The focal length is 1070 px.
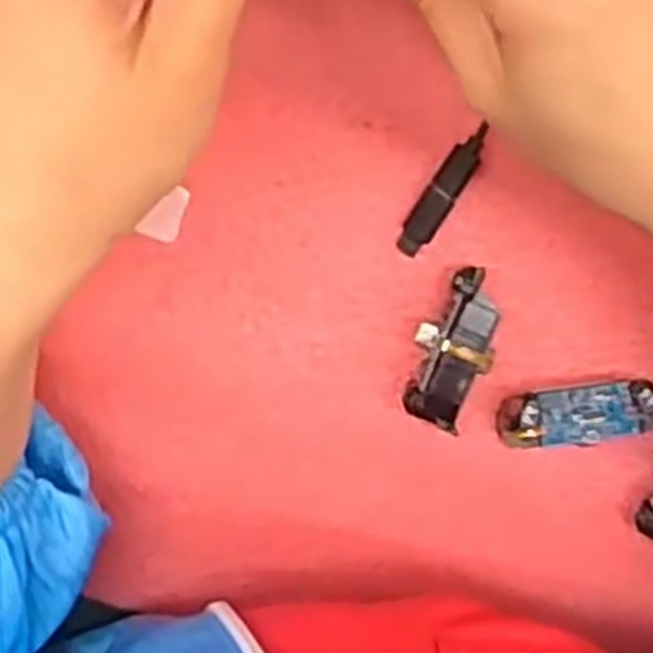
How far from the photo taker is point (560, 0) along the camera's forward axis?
21.3 cm

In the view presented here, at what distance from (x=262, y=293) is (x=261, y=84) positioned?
0.228 ft

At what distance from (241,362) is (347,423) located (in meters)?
0.042

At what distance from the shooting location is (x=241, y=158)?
361mm

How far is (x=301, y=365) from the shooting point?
374mm

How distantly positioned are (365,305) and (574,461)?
0.096 metres

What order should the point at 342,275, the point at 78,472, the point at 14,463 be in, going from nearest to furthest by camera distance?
1. the point at 14,463
2. the point at 78,472
3. the point at 342,275

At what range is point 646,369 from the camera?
1.250ft

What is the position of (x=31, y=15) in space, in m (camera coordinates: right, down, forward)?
(-0.057, -0.061, 0.220)

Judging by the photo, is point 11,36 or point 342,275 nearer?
point 11,36

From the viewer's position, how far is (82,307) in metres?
0.371

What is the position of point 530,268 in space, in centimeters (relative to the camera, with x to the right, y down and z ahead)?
(7.2, -2.1, 37.5)

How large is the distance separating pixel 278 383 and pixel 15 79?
0.561 feet

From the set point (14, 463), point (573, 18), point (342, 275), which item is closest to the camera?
point (573, 18)

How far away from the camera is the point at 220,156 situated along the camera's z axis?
36.1 centimetres

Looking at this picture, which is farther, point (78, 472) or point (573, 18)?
point (78, 472)

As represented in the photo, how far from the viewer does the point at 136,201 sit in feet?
0.822

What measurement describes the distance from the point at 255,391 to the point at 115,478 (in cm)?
5.6

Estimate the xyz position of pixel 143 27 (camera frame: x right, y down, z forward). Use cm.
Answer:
(-3.8, -6.4, 23.6)

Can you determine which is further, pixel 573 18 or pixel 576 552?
pixel 576 552

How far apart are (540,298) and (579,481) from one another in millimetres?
69

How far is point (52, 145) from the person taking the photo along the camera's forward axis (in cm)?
23.3

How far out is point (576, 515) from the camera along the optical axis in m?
0.387
